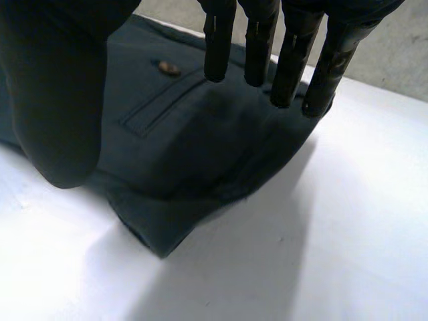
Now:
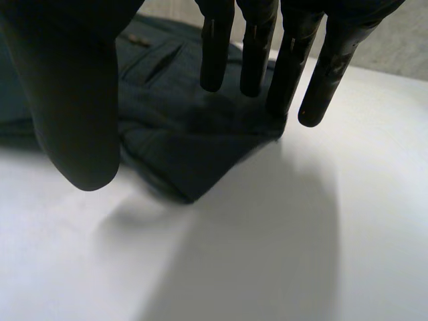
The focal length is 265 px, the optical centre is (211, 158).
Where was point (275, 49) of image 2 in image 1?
hidden
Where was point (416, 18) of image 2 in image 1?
out of view
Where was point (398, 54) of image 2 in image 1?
out of view
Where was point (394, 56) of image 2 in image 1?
out of view
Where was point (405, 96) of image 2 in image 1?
out of view
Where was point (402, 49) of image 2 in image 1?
out of view
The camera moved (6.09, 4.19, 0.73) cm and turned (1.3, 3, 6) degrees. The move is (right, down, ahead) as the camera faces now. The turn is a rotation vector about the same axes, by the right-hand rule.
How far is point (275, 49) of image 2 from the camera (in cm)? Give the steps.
In image 1: hidden, so can't triangulate
Depth by eye ≈ 62.0 cm
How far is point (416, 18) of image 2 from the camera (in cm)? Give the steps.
In image 1: out of view, so can't triangulate
Depth by eye ≈ 50.9 cm
